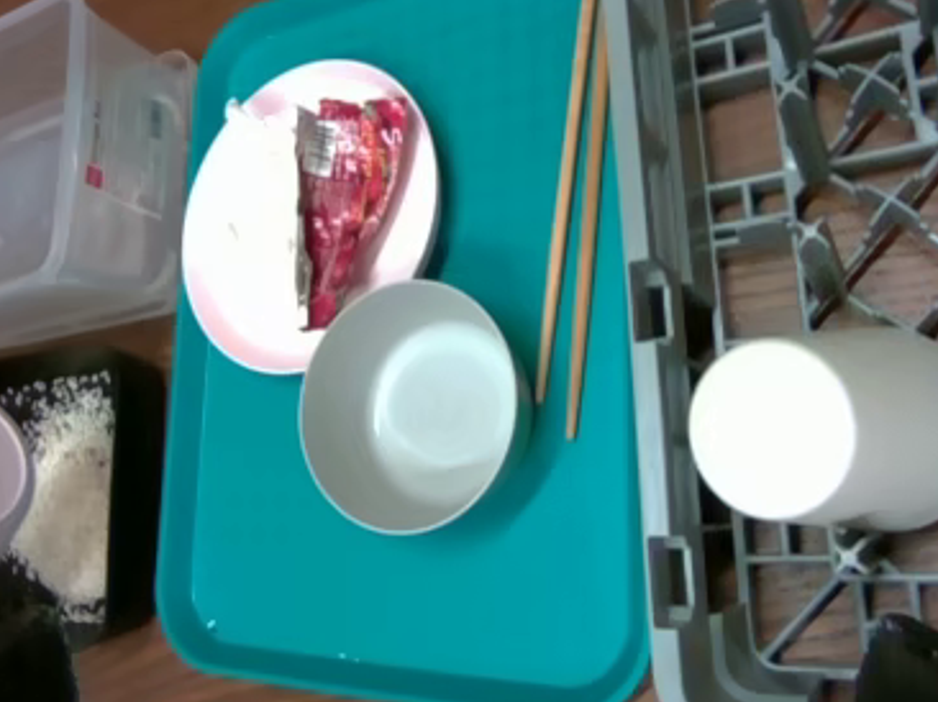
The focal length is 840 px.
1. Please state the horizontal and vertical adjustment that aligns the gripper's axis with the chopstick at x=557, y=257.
4.5 cm right, 5.7 cm down
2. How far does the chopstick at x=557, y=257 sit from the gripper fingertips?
33.0 cm
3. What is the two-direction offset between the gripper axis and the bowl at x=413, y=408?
2.7 cm left, 13.7 cm down
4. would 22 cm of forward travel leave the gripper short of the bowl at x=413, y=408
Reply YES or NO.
YES
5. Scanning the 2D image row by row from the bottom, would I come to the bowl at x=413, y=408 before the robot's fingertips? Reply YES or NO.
NO
